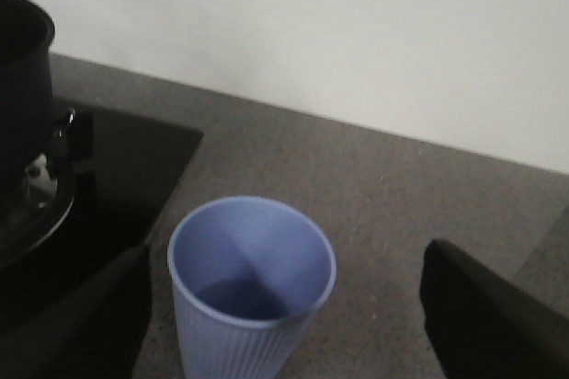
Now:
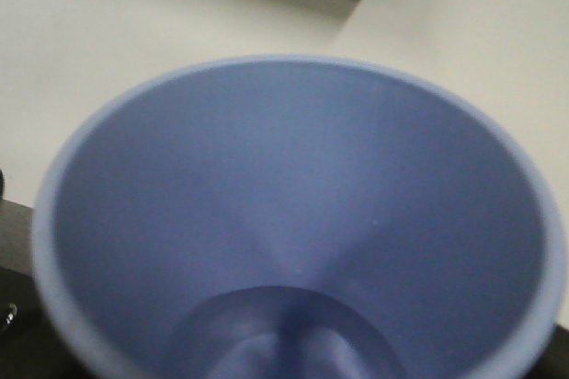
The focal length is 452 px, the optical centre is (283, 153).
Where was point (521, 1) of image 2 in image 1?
out of view
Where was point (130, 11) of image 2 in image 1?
out of view
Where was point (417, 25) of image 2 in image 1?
out of view
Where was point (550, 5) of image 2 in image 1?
out of view
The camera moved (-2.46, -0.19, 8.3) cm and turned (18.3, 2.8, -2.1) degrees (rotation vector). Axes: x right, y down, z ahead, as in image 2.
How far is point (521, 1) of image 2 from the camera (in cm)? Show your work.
Match in image 1: out of view, so can't triangulate
Depth ≈ 37.3 cm
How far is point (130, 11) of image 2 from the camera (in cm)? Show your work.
Match in image 1: out of view, so can't triangulate
Depth ≈ 40.5 cm
